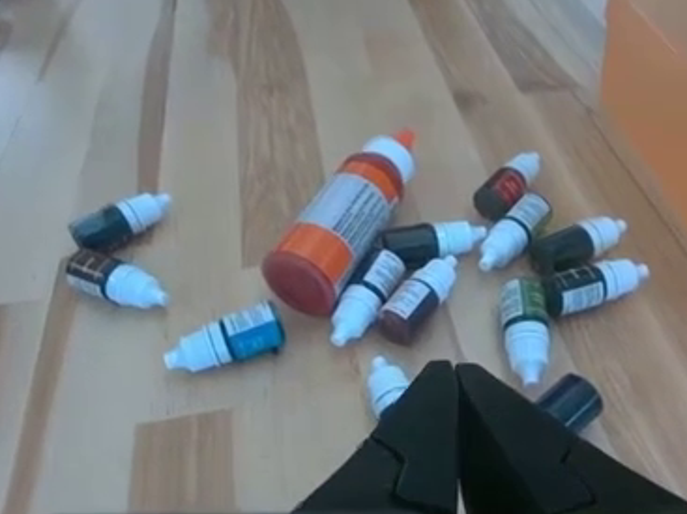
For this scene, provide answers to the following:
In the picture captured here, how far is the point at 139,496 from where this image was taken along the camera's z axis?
0.221 meters

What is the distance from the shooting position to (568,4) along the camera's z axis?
1.504 feet

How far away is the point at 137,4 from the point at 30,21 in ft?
0.261

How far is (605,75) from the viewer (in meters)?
0.366

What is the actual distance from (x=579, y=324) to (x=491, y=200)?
0.243 ft

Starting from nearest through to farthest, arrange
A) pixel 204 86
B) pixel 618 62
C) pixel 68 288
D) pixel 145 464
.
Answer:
pixel 145 464 → pixel 68 288 → pixel 618 62 → pixel 204 86

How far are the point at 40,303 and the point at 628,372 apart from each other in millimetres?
260

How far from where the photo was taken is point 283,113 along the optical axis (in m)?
0.382

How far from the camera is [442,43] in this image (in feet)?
1.409

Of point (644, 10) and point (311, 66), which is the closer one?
point (644, 10)

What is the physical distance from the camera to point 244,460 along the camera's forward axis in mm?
227

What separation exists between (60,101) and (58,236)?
130mm

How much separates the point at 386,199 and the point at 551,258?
0.080 metres

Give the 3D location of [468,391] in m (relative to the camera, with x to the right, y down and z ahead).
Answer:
(0.019, 0.020, 0.089)

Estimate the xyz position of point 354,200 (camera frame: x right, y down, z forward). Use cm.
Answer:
(0.6, -2.5, 27.3)

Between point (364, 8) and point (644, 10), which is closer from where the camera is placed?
point (644, 10)

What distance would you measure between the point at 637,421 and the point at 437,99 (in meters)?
0.233

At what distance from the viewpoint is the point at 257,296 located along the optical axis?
28.2cm

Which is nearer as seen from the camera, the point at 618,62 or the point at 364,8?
the point at 618,62

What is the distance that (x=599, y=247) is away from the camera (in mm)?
271

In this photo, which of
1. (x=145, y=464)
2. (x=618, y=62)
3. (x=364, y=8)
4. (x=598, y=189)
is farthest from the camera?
(x=364, y=8)

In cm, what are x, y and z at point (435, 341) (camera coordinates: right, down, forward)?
(3.9, 3.6, 25.6)

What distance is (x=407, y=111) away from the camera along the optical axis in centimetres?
37.4
